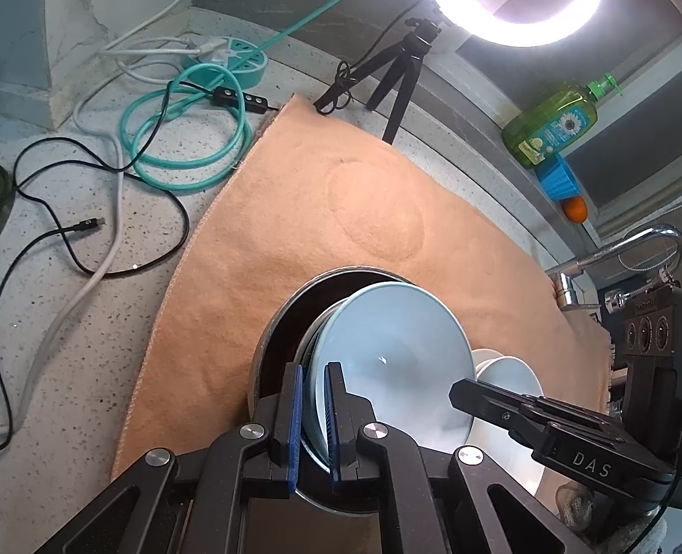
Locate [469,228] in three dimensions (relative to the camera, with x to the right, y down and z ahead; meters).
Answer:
(0.175, -0.067, 0.388)

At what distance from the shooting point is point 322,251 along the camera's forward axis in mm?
255

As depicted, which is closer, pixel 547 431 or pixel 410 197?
pixel 547 431

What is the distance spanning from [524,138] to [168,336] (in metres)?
0.60

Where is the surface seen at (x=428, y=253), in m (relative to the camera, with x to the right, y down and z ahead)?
(0.094, -0.026, 0.321)

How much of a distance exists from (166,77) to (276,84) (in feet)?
0.51

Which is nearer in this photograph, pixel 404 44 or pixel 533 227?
pixel 404 44

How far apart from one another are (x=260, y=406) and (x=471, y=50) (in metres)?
0.63

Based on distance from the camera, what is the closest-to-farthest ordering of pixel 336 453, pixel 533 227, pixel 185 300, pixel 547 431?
pixel 336 453, pixel 547 431, pixel 185 300, pixel 533 227

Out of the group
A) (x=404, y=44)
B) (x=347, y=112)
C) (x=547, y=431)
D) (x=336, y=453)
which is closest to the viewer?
(x=336, y=453)

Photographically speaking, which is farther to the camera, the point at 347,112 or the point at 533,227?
the point at 533,227

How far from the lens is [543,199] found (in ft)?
1.71

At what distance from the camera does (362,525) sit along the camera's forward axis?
0.19 meters

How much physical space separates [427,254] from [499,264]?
154 millimetres

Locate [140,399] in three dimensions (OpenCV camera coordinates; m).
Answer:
(-0.121, 0.074, 0.147)

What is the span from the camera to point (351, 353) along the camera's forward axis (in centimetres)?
15.3

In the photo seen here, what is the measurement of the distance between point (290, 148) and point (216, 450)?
27.2 cm

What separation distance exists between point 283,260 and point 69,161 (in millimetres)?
242

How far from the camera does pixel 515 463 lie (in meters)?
0.25

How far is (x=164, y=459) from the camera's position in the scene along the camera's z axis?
0.06 metres

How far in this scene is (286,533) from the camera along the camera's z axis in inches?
6.45

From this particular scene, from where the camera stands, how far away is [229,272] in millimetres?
210

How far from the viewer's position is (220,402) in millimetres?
177
